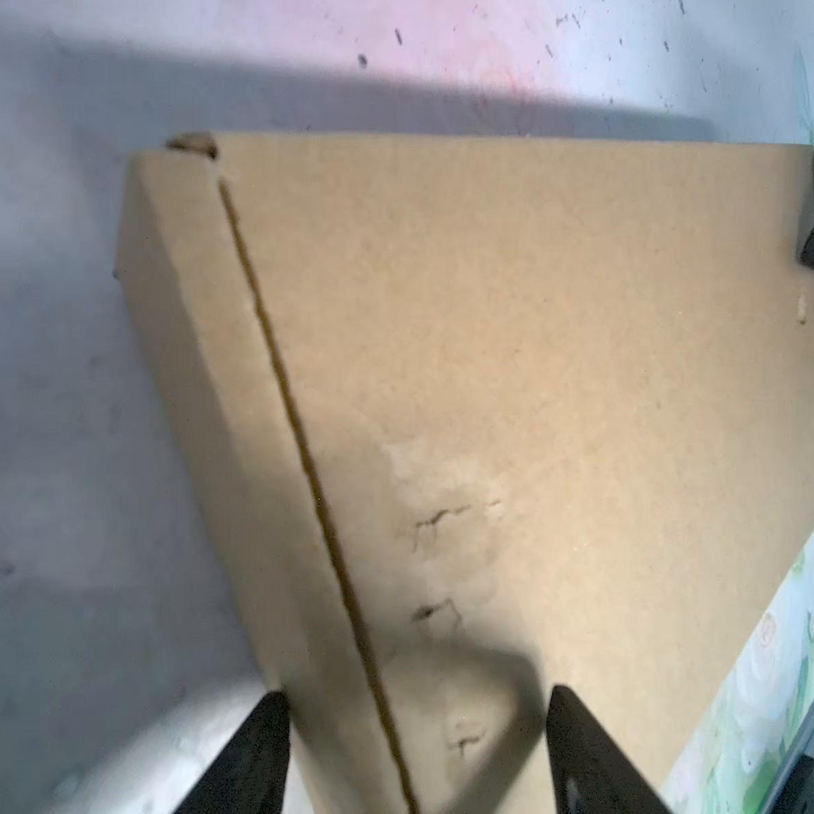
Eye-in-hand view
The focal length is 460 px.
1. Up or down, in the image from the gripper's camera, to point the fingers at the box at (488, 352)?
up
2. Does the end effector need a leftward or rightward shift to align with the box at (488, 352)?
right
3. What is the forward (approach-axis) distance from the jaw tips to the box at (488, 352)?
about 2.9 centimetres
